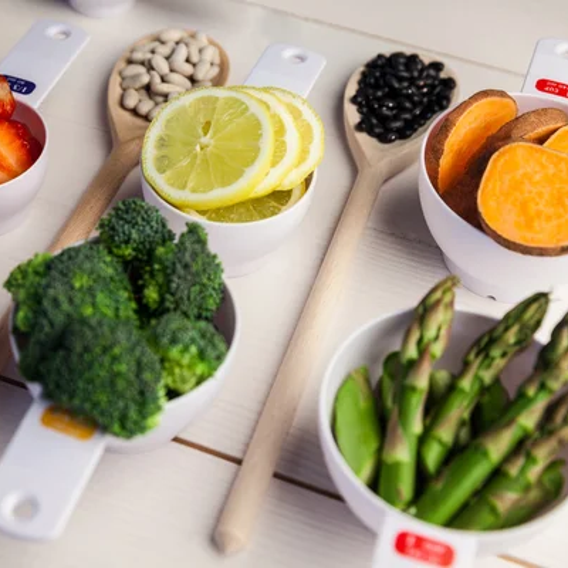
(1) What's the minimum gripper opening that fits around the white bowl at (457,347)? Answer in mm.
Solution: Close to 104 millimeters.
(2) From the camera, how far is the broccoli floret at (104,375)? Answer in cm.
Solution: That's 45.3 centimeters.
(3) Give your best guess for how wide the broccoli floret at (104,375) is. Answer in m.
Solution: That'd be about 0.042 meters.
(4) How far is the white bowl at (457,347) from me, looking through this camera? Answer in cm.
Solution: The depth is 51.6 centimeters.
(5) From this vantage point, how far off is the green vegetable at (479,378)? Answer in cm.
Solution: Around 48.7 centimeters.
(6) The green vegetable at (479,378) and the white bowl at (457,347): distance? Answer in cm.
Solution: About 3.1 centimeters.
